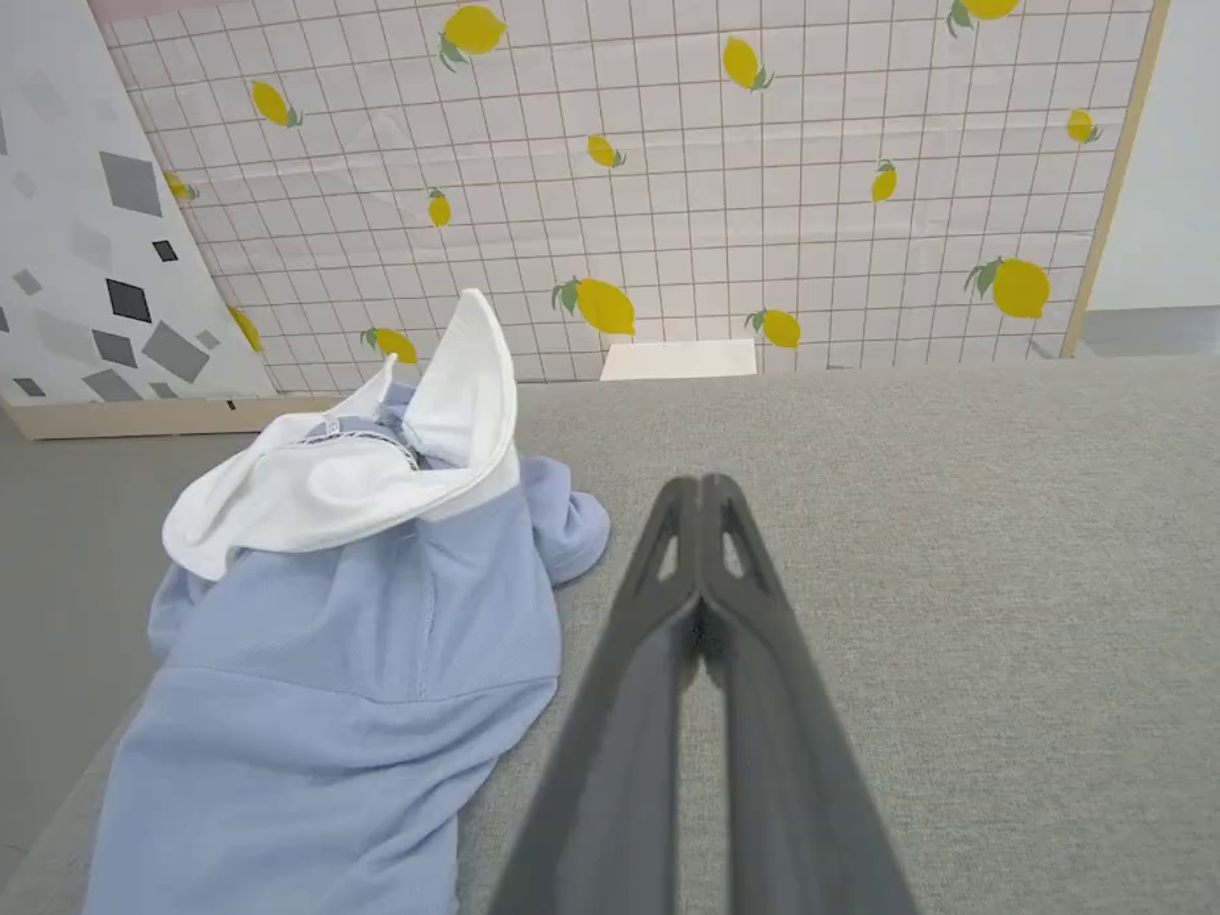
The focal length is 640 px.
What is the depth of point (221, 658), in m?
0.216
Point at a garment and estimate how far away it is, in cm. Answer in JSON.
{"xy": [353, 682], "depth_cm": 22.3}
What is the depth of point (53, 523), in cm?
100.1
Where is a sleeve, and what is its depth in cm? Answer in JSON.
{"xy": [569, 518], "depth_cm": 29.9}
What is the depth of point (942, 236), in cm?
86.7
